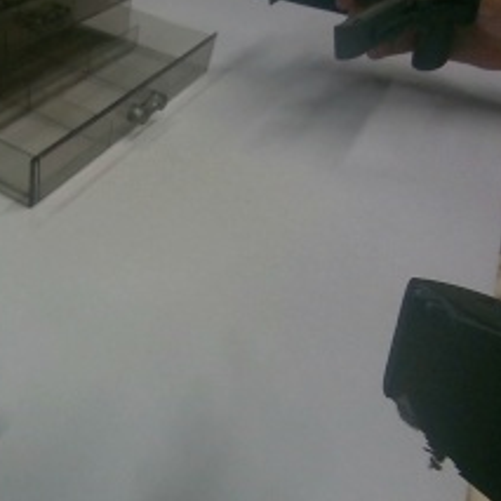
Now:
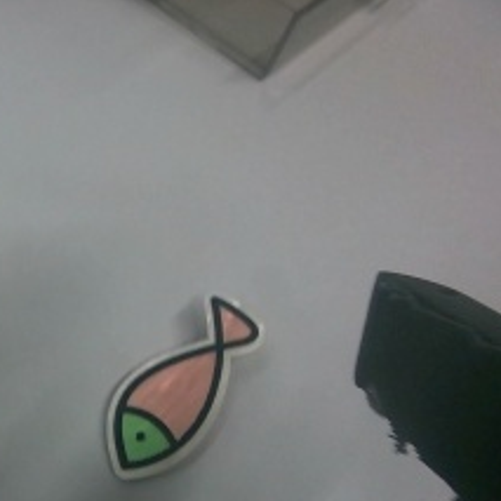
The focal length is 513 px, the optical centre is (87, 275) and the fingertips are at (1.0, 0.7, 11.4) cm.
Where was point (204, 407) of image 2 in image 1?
out of view
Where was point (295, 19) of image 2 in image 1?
[34, 163]
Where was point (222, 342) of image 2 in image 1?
out of view
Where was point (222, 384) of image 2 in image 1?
out of view
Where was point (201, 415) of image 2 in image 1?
out of view
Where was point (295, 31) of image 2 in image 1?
[39, 171]
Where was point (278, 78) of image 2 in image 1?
[46, 204]
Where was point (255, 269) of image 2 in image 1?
[2, 356]
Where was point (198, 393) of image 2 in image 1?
out of view
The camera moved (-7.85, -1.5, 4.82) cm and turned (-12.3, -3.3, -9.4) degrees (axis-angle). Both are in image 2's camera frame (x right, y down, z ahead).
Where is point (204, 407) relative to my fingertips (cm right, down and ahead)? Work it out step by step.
Match in image 1: out of view, so can't triangulate
Depth ≈ 13.4 cm
Right of the camera = (x − centre x) × depth / focal length = (204 − 87) × 13.4 / 513 = 3.1 cm
Down from the camera = (y − centre y) × depth / focal length = (407 − 275) × 13.4 / 513 = 3.4 cm
Offset = (right, down, depth) − fingertips = (3.1, 3.4, 13.4) − (1.0, 0.7, 11.4) = (2.1, 2.7, 2.0) cm
Between the fingers? no
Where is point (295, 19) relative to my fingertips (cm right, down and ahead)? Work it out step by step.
Match in image 1: (34, 163)
Lens distortion: small
Without the rotation = (34, 163) rotated by (12.3, 3.3, 9.4) degrees = (91, 36)
Disparity in x = 91 − 295 = -204 px
Pixels from centre = 91 − 87 = 4 px
Depth = (focal length × move right − pixels from centre × move ahead) / disparity = (513 × (-7.85) − 4 × 4.82) / (-204) = (-4027.05 − 19.28) / (-204) = -4046.33 / (-204) = 19.8 cm
Right of the camera = (x − centre x) × depth / focal length = (295 − 87) × 19.8 / 513 = 8.0 cm
Down from the camera = (y − centre y) × depth / focal length = (19 − 275) × 19.8 / 513 = -9.9 cm
Offset = (right, down, depth) − fingertips = (8.0, -9.9, 19.8) − (1.0, 0.7, 11.4) = (7.0, -10.6, 8.4) cm
Between the fingers? no
